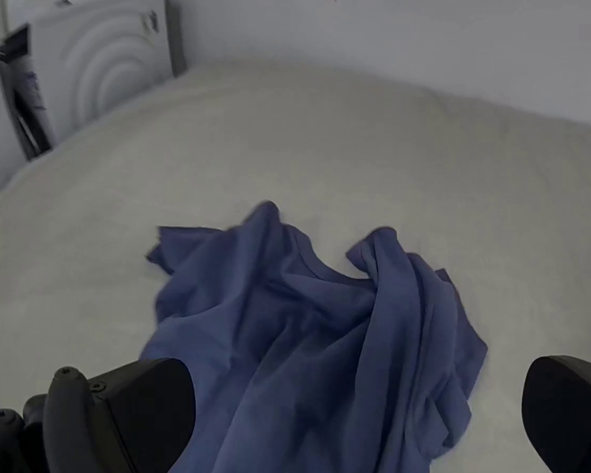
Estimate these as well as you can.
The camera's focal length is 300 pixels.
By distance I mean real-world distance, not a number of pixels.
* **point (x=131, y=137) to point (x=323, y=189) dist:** 17.1 inches
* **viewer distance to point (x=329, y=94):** 26.5 inches
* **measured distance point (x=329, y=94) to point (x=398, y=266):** 21.4 inches
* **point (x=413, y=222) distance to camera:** 14.1 inches
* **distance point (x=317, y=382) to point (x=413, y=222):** 9.2 inches
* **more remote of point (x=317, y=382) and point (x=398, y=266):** point (x=398, y=266)
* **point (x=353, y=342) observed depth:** 9.5 inches
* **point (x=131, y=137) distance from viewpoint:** 21.9 inches
